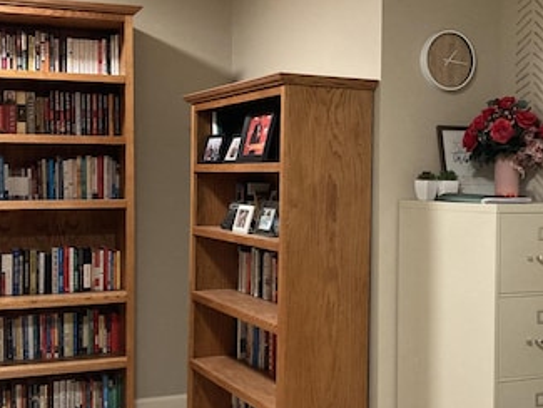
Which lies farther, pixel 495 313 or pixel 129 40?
pixel 129 40

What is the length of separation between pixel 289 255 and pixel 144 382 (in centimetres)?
183

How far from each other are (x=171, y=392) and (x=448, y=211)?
7.67 ft

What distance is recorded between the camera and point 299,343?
3347mm

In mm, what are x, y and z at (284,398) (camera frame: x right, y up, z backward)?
(51, -728, -3340)

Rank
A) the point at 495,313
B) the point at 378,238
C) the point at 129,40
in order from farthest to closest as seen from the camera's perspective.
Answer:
the point at 129,40, the point at 378,238, the point at 495,313

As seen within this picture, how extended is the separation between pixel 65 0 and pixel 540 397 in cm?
269

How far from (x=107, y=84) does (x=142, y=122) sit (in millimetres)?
348

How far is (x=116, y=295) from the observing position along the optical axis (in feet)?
14.1

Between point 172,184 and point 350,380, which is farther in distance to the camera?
point 172,184

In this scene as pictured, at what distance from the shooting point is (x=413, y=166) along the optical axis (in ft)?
11.4

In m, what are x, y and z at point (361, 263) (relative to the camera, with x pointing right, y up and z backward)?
(0.35, -0.23, -3.45)

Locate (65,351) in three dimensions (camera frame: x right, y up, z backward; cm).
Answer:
(-101, -73, -445)

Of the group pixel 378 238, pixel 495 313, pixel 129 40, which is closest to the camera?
pixel 495 313

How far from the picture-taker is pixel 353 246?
343 cm

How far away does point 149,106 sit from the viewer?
4.75 m

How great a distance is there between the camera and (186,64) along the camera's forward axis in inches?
191

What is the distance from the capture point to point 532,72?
3.44m

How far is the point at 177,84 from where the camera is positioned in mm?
4826

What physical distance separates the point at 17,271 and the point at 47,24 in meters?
1.20

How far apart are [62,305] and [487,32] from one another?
2283 mm

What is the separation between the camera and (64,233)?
459 cm
